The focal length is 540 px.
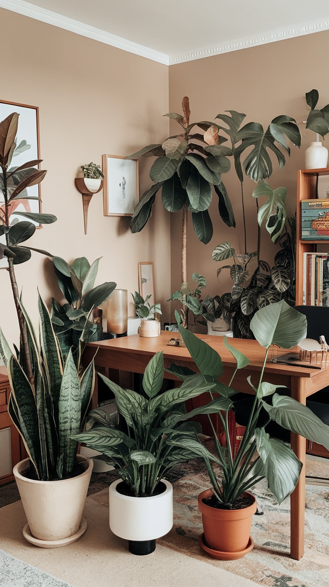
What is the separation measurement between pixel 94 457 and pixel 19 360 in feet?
1.94

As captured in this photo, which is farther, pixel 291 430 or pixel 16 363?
pixel 16 363

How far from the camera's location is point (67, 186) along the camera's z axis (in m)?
3.76

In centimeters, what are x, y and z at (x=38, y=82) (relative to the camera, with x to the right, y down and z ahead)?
(-83, -139, 353)

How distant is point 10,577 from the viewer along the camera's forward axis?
2221 mm

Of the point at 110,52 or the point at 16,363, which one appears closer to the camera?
the point at 16,363

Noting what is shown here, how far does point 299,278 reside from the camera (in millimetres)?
3617

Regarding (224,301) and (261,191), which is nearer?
(261,191)

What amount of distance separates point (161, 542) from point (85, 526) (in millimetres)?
385

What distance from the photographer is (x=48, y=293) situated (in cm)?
367

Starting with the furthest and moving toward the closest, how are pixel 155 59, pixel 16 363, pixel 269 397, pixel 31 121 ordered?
1. pixel 155 59
2. pixel 31 121
3. pixel 269 397
4. pixel 16 363

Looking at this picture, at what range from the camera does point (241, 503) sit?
2.42 metres

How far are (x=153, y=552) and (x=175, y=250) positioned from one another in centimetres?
282

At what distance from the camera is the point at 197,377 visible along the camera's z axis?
2.31 meters

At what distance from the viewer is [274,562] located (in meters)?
2.32

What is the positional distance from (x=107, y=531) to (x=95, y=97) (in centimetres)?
293

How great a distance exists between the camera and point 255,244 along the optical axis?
418cm

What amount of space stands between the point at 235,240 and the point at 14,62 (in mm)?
2050

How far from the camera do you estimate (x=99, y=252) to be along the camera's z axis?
4047 mm

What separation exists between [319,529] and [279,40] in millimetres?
3310

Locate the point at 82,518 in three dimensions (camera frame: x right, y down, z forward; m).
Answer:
(-0.41, 1.13, 2.68)

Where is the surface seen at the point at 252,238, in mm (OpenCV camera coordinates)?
(688, -432, 4195)

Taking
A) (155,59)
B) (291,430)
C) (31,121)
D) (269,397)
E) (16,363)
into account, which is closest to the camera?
(291,430)
